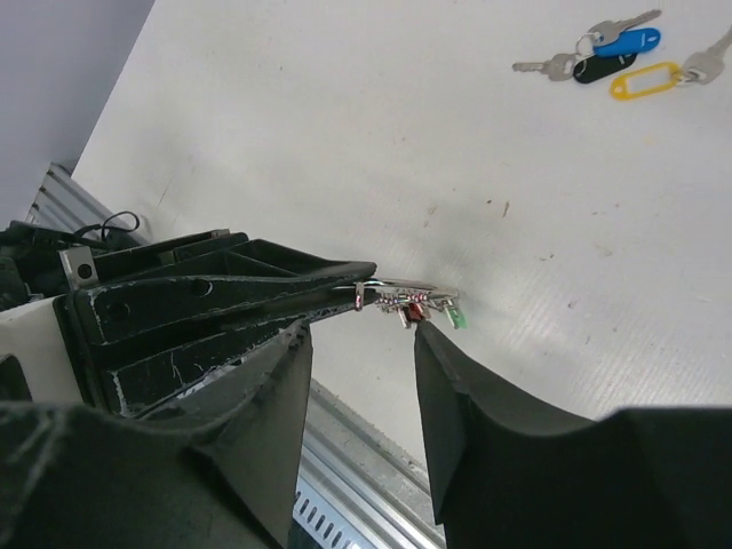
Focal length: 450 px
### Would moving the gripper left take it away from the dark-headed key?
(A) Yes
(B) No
A

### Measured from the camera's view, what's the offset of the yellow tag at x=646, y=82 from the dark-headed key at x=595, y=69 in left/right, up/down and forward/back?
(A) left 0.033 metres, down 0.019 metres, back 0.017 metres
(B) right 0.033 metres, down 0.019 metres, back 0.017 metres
B

